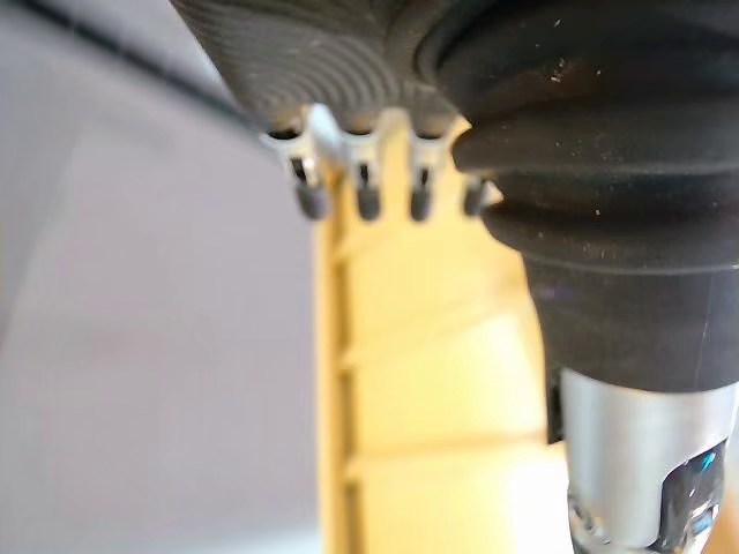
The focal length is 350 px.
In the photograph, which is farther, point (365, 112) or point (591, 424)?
point (365, 112)

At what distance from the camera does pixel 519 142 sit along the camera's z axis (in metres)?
0.060

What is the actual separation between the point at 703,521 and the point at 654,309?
3.9 cm

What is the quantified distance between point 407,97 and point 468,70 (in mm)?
31

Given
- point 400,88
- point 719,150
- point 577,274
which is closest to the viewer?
point 719,150

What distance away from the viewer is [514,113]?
0.064 m

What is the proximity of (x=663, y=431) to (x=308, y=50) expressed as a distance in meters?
0.105

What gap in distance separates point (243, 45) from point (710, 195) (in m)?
0.094

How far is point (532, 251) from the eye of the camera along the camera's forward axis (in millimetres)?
68

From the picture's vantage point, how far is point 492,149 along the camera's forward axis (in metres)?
0.066

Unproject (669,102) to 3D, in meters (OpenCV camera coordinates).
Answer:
(0.040, -0.026, 0.049)

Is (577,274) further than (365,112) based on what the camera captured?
No

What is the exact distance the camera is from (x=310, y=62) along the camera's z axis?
3.40 inches

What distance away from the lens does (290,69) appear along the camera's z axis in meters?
0.089

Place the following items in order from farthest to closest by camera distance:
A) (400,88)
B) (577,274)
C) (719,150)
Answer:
1. (400,88)
2. (577,274)
3. (719,150)

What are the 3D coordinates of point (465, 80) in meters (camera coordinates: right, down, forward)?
(0.017, -0.041, 0.070)

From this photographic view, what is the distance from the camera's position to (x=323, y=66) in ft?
0.286

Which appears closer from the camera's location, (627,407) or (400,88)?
(627,407)

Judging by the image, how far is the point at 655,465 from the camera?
6.1cm

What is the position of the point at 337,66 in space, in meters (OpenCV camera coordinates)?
(-0.010, -0.054, 0.086)

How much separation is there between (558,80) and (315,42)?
0.172ft

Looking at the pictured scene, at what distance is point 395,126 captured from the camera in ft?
0.586
